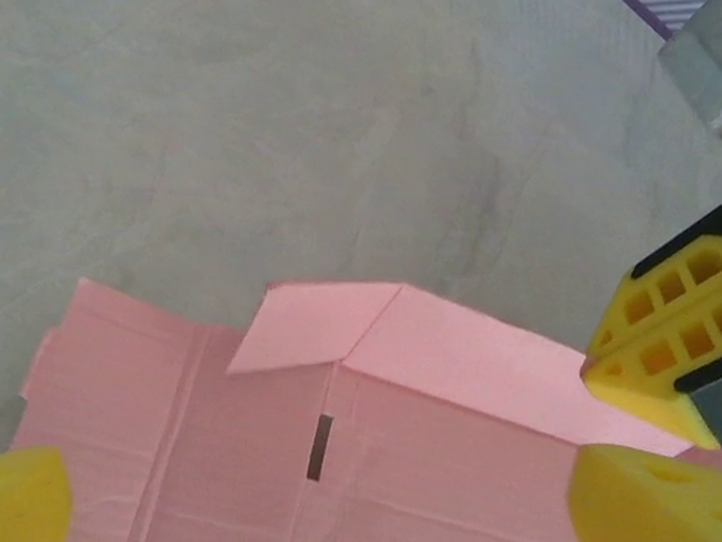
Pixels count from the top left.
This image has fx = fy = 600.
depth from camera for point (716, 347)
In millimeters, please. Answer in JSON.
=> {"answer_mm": 169}
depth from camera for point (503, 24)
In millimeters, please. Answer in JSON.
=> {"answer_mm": 415}
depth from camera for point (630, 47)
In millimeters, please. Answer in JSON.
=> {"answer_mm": 495}
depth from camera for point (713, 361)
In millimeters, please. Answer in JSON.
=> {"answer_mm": 167}
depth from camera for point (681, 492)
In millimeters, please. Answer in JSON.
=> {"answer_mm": 77}
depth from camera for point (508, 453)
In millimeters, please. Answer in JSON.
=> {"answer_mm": 226}
